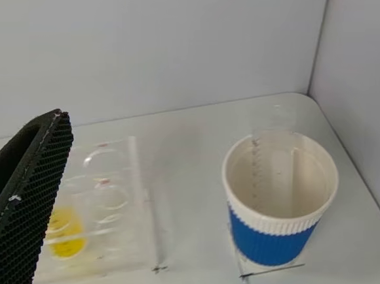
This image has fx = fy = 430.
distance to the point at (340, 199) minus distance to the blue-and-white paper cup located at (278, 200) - 7 cm
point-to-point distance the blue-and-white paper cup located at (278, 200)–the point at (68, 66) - 23 cm
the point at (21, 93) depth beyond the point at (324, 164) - 11 cm
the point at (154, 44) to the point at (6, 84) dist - 14 cm
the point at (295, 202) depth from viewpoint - 31 cm
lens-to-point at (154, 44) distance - 40 cm
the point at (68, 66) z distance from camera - 40 cm
